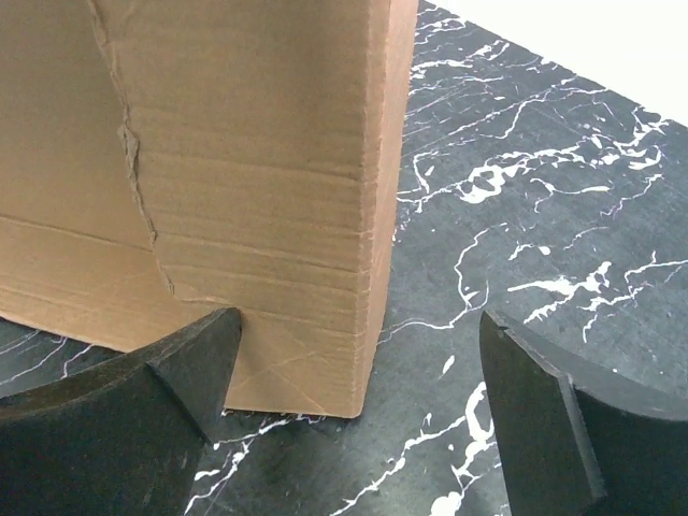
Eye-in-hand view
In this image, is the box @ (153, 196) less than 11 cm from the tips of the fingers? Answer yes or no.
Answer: yes
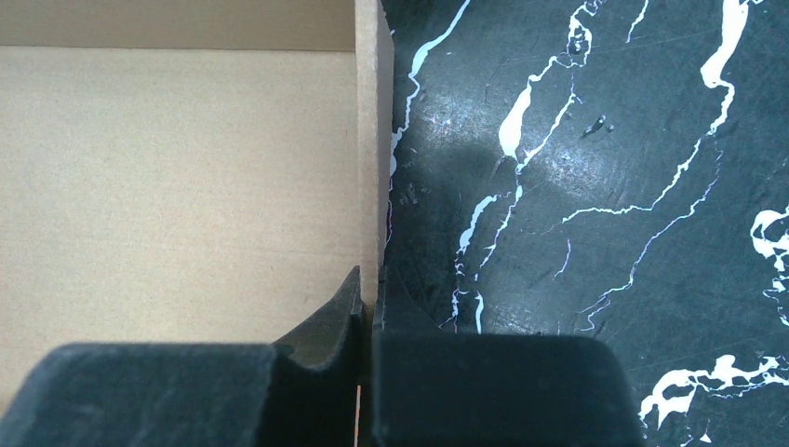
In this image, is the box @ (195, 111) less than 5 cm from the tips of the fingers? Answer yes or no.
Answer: no
